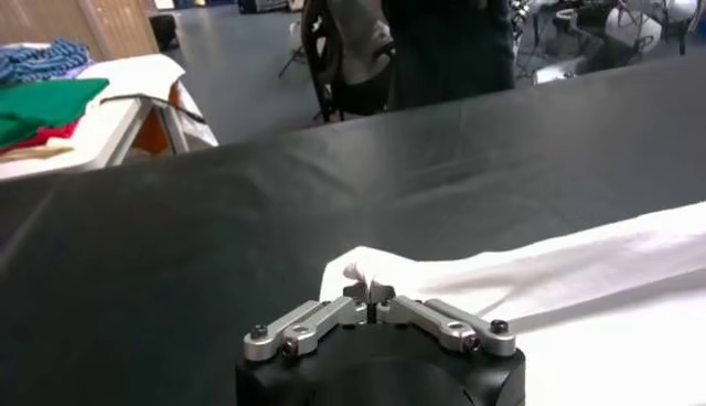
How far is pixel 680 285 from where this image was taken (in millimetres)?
262

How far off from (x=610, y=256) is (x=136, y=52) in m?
2.335

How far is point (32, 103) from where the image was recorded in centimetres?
61.6

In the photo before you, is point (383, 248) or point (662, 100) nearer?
point (383, 248)

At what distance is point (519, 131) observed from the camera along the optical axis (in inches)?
18.20

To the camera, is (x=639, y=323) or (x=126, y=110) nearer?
(x=639, y=323)

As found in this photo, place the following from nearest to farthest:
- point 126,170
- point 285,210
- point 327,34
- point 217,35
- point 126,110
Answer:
point 285,210
point 126,170
point 126,110
point 327,34
point 217,35

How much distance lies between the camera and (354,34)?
1385 mm

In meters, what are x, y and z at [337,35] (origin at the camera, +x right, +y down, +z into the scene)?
(-0.064, -0.651, 1.402)

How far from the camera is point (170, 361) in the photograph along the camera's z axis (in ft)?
0.856

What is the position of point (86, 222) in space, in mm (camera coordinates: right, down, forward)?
(-294, 20, 395)

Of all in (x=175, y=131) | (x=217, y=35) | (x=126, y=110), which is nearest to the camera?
(x=126, y=110)

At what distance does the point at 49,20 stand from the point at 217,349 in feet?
6.511

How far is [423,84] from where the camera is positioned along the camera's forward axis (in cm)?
118.8

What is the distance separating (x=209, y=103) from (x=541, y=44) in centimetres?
283.8

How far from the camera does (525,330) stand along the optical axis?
256 mm

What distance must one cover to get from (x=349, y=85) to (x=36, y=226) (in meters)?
1.347

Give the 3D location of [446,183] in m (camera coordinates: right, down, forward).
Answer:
(0.101, -0.022, 0.393)

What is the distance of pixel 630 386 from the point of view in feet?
0.776

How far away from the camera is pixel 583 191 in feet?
1.192

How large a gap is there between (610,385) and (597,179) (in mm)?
219

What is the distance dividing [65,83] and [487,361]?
34.05 inches

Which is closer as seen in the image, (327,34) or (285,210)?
(285,210)
